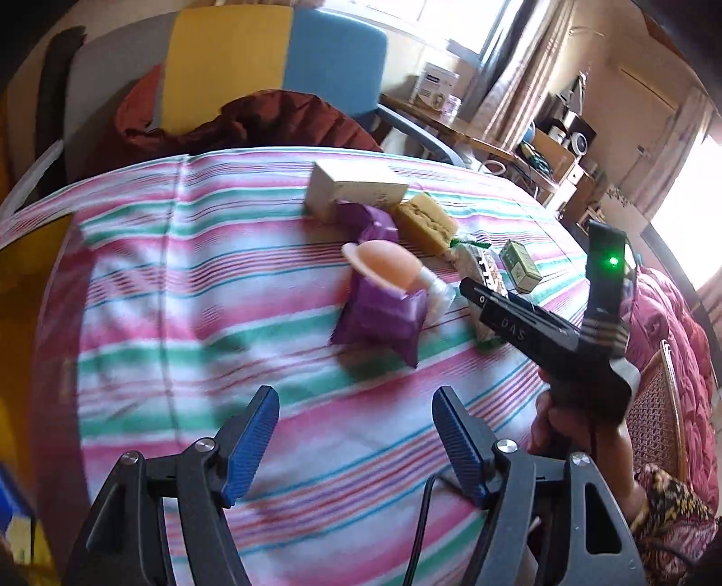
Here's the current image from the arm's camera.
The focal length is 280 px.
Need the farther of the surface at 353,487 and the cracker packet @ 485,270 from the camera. the cracker packet @ 485,270
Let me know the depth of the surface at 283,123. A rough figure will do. 46 cm
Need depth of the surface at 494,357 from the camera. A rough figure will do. 22 cm
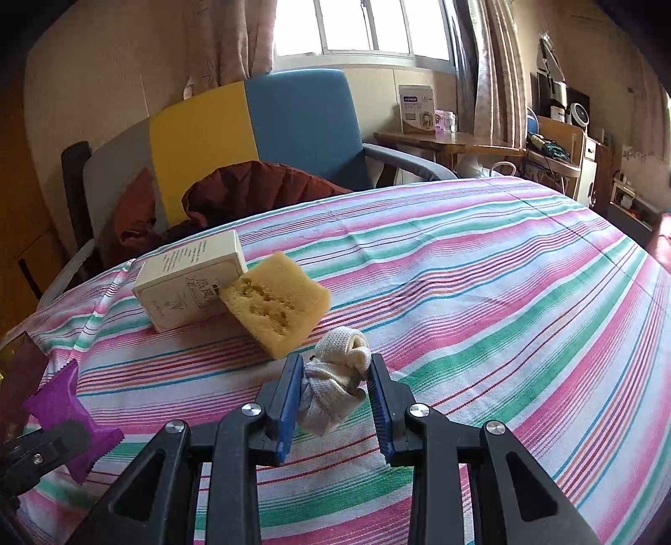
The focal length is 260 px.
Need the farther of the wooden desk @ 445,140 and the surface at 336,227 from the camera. the wooden desk @ 445,140
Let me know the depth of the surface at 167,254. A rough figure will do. 20 cm
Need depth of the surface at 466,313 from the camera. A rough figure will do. 17 cm
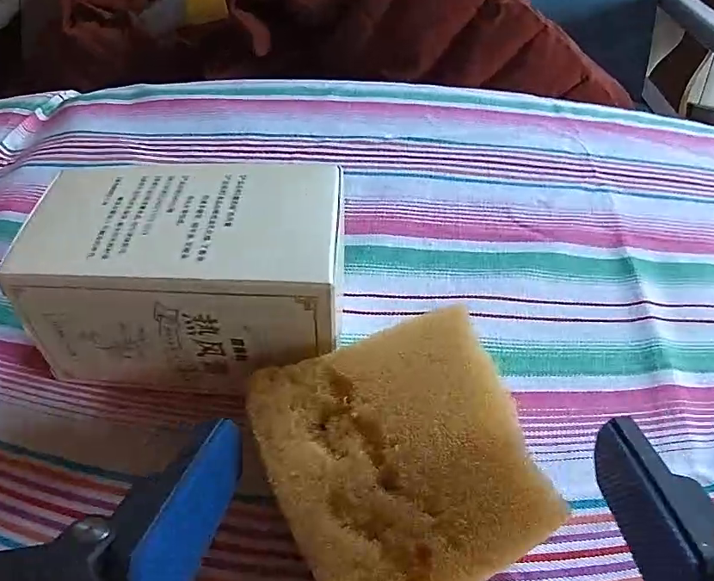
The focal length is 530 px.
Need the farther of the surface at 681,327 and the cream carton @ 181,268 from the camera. the surface at 681,327
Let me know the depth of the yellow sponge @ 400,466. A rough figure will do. 11 cm
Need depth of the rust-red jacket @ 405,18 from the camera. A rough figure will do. 40 cm
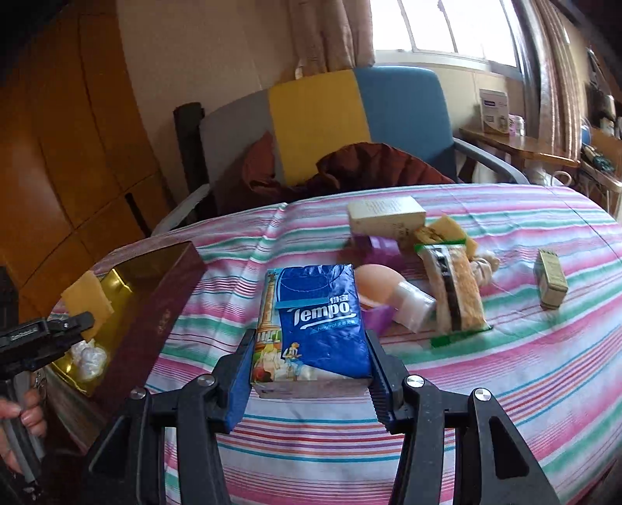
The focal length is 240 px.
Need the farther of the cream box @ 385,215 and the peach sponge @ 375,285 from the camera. the cream box
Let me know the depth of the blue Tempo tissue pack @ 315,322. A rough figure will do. 11 cm
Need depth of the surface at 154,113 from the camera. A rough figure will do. 101 cm
